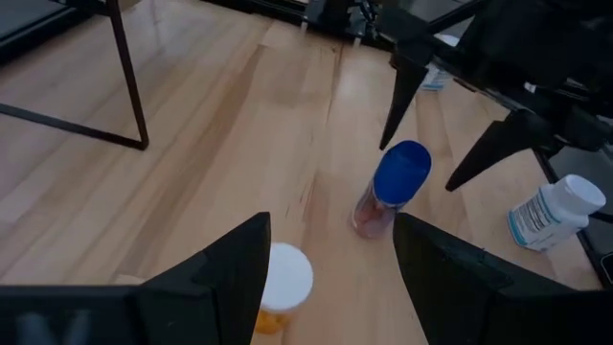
Q: Would it be false to say the white cap located at [288, 287] is to the right of the white bottle located at [548, 218] from the camera's view? Answer in JSON.
A: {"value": "yes"}
Q: Suppose someone nudged the white bottle located at [548, 218] closer to the gripper. In the camera's view, would it shift left or right? Answer in JSON.
A: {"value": "left"}
Q: If you swept your eyes up from the bottom edge of the picture, which of the white cap located at [288, 287] or the white bottle located at [548, 218] would you come to first? Answer in JSON.
A: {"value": "the white cap"}
Q: Towing the white cap located at [288, 287] and the white bottle located at [548, 218] away from the lens together, is the white bottle located at [548, 218] the trailing one? Answer in JSON.
A: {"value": "no"}
Q: In top-left-origin pixel coordinates, would checking whether the y of the white cap located at [288, 287] is below the y of the white bottle located at [548, 218] numerically return true? Answer in JSON.
A: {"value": "no"}
